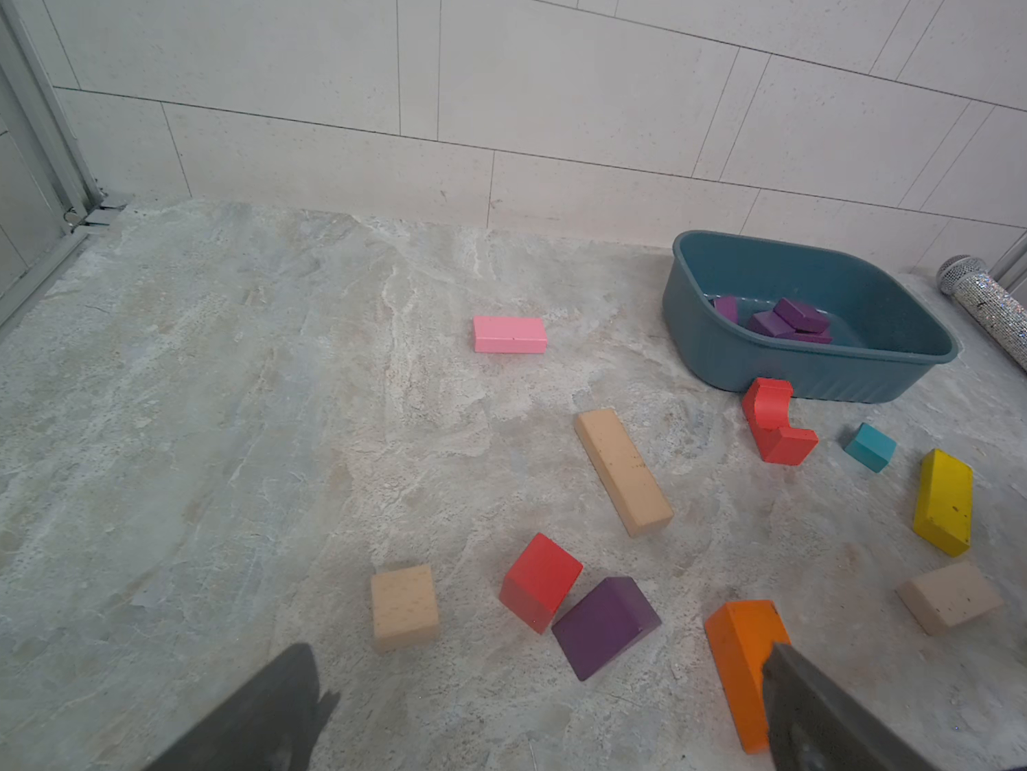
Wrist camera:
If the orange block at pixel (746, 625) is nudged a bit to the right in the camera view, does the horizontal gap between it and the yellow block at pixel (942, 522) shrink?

yes

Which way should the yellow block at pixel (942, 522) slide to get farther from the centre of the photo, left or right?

right

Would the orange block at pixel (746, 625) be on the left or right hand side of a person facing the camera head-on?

left

